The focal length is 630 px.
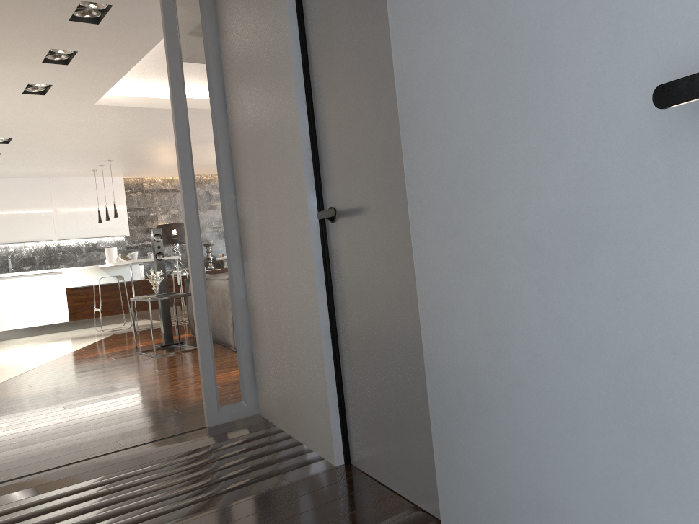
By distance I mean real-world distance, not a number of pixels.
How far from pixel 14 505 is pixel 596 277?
2.48 metres

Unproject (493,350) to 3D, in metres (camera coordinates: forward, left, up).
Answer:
(1.14, -0.26, -0.16)

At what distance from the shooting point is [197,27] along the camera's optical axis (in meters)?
3.41

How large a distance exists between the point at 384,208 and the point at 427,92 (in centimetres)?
77

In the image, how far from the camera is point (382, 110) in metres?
1.94

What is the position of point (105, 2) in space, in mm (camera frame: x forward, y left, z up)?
(4060, 1492, 1603)

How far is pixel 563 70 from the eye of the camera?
90cm

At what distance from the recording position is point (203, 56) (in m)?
3.42

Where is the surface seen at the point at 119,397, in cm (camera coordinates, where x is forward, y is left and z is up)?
(446, 153, -91)

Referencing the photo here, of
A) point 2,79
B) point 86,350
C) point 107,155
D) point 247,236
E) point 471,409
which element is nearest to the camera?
point 471,409

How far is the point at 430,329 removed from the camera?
134 cm

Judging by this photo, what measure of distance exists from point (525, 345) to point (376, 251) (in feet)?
3.50

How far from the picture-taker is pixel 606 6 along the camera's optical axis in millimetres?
816

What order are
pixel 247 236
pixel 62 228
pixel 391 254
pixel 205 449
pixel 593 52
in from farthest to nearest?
pixel 62 228 > pixel 247 236 > pixel 205 449 > pixel 391 254 > pixel 593 52

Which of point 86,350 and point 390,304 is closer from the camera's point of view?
point 390,304

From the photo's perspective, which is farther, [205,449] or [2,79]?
[2,79]

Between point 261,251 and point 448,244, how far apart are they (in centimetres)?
198

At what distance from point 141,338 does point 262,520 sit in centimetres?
654

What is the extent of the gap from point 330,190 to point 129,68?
3.74 metres

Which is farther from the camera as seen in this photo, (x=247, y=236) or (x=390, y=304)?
(x=247, y=236)

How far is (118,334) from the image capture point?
356 inches

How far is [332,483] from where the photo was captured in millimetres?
2308

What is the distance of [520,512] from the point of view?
1111mm
